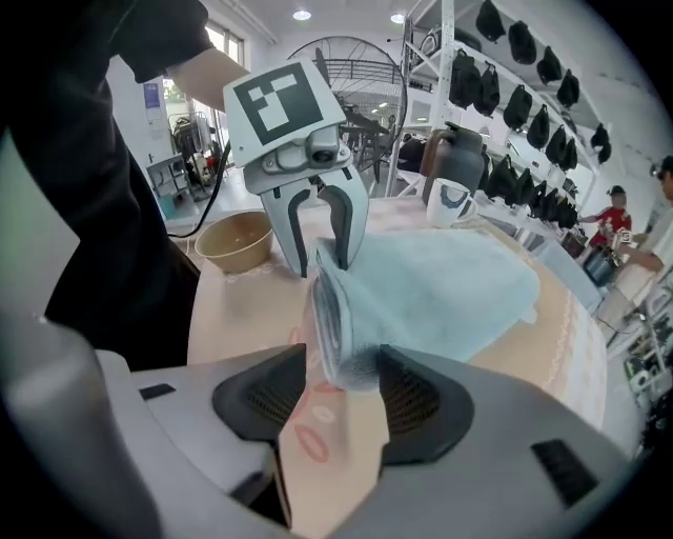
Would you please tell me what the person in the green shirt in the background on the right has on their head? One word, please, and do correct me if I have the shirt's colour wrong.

Red

Of the two, the tan bowl at (237, 241) and pixel (394, 292), which is closest to the camera?

pixel (394, 292)

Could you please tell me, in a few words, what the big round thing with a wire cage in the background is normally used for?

Blowing air for cooling

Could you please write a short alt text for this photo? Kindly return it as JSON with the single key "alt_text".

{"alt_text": "Wrist-camera view of a gripper holding a folded cloth on a table, with another gripper, a bowl and a mug nearby."}

